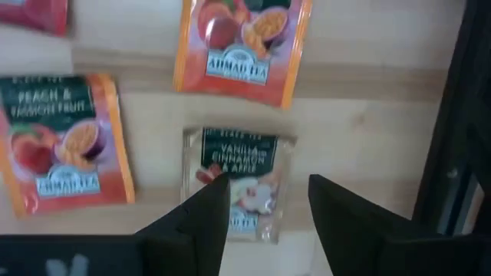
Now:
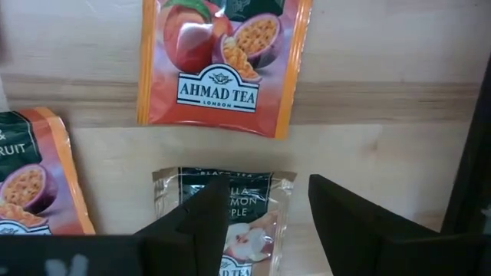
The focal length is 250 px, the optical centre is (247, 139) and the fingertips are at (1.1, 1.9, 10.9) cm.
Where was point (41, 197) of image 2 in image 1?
[93, 148]
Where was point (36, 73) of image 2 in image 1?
[97, 46]
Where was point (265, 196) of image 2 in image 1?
[271, 156]
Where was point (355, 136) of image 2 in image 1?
[345, 110]
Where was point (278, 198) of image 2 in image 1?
[282, 160]
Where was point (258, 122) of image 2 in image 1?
[268, 93]
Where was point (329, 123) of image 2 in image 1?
[325, 97]
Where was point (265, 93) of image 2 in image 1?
[274, 69]
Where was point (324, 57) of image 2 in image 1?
[322, 43]
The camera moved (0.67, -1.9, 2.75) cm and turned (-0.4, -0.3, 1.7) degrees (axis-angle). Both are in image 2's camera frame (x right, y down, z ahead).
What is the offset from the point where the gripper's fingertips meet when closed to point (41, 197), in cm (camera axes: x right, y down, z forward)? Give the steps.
Same point in image 1: (93, 148)
Lens distortion: small
Without the rotation = (93, 148) rotated by (0.4, 0.3, -1.7) degrees = (95, 151)
Disparity in x = 95 − 41 = 54 px
Pixels from centre = 95 − 247 = -152 px
Depth = (focal length × move right − pixels from centre × move ahead) / disparity = (250 × 0.67 − (-152) × 2.75) / 54 = (167.5 − (-418)) / 54 = 585.5 / 54 = 10.8 cm
Right of the camera = (x − centre x) × depth / focal length = (41 − 247) × 10.8 / 250 = -8.9 cm
Down from the camera = (y − centre y) × depth / focal length = (197 − 139) × 10.8 / 250 = 2.5 cm
From the fingertips = (right, down, depth) − fingertips = (-8.9, 2.5, 10.8) − (1.1, 1.9, 10.9) = (-10.0, 0.6, -0.1) cm
Between the fingers? no
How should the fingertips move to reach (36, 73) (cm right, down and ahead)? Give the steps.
Same point in image 1: (97, 46)
Lens distortion: small
Without the rotation = (97, 46) rotated by (0.4, 0.3, -1.7) degrees = (96, 49)
Disparity in x = 96 − 36 = 60 px
Pixels from centre = 96 − 247 = -151 px
Depth = (focal length × move right − pixels from centre × move ahead) / disparity = (250 × 0.67 − (-151) × 2.75) / 60 = (167.5 − (-415.25)) / 60 = 582.75 / 60 = 9.7 cm
Right of the camera = (x − centre x) × depth / focal length = (36 − 247) × 9.7 / 250 = -8.2 cm
Down from the camera = (y − centre y) × depth / focal length = (73 − 139) × 9.7 / 250 = -2.6 cm
From the fingertips = (right, down, depth) − fingertips = (-8.2, -2.6, 9.7) − (1.1, 1.9, 10.9) = (-9.3, -4.5, -1.2) cm
Between the fingers? no
